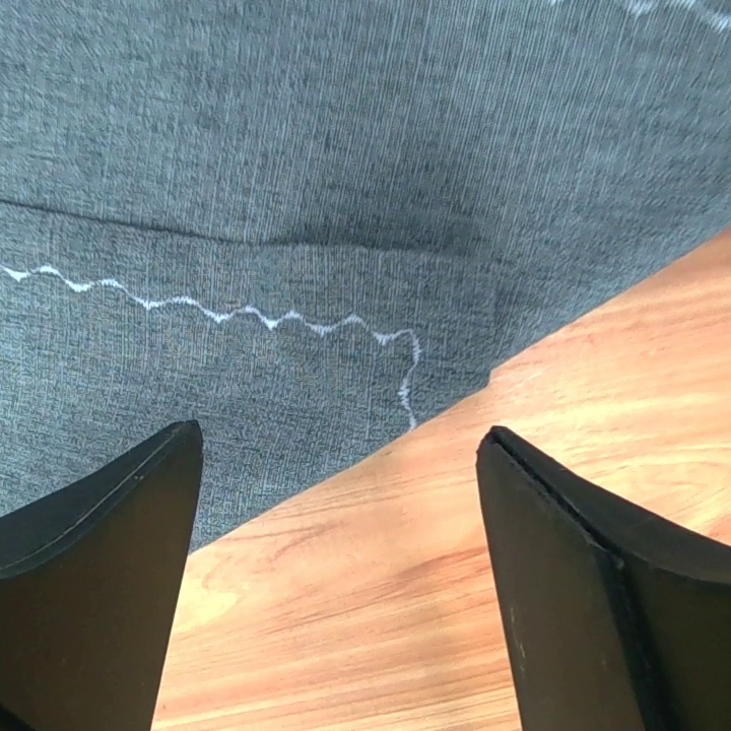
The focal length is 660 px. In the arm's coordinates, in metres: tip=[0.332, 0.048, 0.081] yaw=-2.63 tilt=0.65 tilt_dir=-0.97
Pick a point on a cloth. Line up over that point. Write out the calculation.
Cloth: pixel (91, 219)
Spot straight below the gripper: (353, 370)
Error right in the image ≈ -0.080 m
Error up in the image ≈ 0.049 m
Image right, in the arm's axes = (cos(yaw), sin(yaw)) = (cos(-2.63), sin(-2.63)) = (-0.872, -0.490)
Image up, in the arm's axes = (-sin(yaw), cos(yaw)) = (0.490, -0.872)
Move = error right × image right + error up × image up = -0.080 × (-0.872, -0.490) + 0.049 × (0.490, -0.872) = (0.094, -0.004) m
New position = tip + move = (0.332, 0.048) + (0.094, -0.004) = (0.426, 0.044) m
Distance to move = √(0.094² + (-0.004)²) = 0.094 m
Already lined up (within 0.02 m)? 0.094 ≥ 0.02, so no
